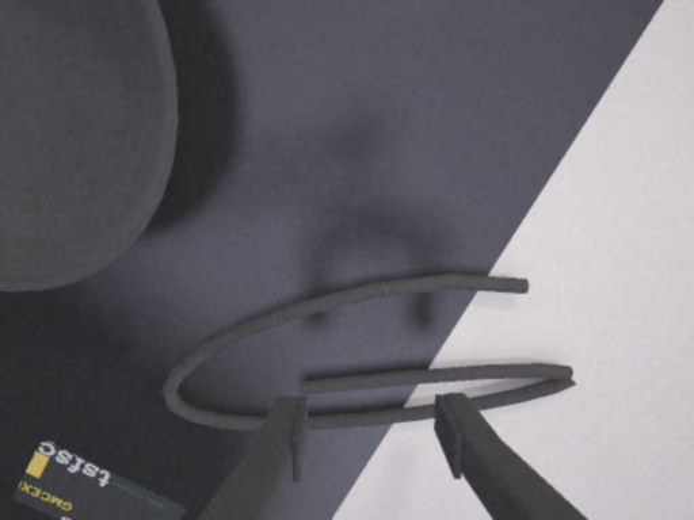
> Relative to the camera, is the card near (x=87, y=490) nearer than pixel (x=491, y=26)?
(A) No (B) Yes
A
> quick q: pixel (x=416, y=241) farther from cam than pixel (x=540, y=452)?
(A) No (B) Yes
A
> I want to know how far pixel (x=553, y=280) is from the camera.
(A) 15.1 cm (B) 4.4 cm (C) 27.9 cm (D) 8.1 cm
A
> distance from the card near (x=87, y=490) to pixel (x=480, y=515)?
(A) 13.1 cm (B) 7.8 cm (C) 21.8 cm (D) 36.4 cm
C
> Which is nearer to the camera, would you say: pixel (x=480, y=515) or pixel (x=527, y=331)?
(A) pixel (x=527, y=331) (B) pixel (x=480, y=515)
A
